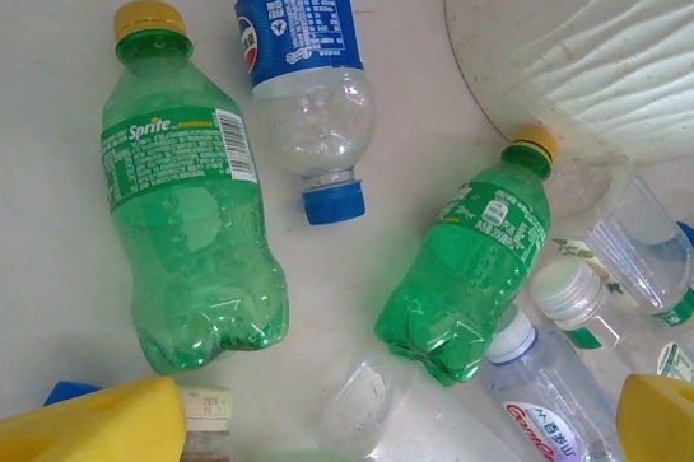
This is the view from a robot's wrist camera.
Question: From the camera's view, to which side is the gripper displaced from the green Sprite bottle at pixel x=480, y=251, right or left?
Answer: left

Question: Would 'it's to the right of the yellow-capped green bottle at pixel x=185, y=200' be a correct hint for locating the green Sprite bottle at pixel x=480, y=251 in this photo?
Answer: yes

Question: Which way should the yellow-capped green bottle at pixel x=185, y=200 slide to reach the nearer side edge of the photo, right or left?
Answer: left

